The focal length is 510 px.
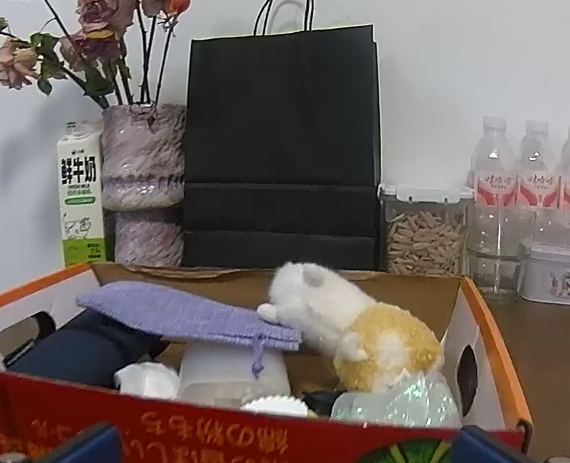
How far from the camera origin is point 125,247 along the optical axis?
71.6 centimetres

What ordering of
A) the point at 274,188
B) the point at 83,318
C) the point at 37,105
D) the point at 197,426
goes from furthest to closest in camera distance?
the point at 37,105 → the point at 274,188 → the point at 83,318 → the point at 197,426

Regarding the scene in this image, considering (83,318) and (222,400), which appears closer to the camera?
(222,400)

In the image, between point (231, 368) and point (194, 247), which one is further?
point (194, 247)

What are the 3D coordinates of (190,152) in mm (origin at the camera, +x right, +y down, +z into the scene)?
(-126, -108, 669)

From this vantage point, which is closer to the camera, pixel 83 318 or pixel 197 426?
pixel 197 426

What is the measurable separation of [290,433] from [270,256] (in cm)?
48.3

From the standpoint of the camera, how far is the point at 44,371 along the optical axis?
0.842ft

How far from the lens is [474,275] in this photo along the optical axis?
582 mm

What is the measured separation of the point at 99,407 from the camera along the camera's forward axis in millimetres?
189

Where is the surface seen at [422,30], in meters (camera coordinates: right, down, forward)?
(0.192, -0.293, 0.672)

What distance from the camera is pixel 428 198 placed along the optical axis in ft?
1.96

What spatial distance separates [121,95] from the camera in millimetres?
678

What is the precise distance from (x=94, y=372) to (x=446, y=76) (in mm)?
606

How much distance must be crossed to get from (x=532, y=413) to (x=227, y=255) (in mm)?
450

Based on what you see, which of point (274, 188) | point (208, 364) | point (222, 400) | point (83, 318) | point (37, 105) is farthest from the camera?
point (37, 105)

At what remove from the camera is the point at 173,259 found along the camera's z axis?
0.72 m

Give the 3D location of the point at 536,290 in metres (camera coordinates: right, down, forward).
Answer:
(0.304, 0.063, 0.558)

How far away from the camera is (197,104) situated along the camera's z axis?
2.167 ft

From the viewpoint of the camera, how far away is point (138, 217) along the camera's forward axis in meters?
0.70

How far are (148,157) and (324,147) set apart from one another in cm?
23.9

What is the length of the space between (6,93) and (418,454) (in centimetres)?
97.6

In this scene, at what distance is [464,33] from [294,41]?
0.25 meters
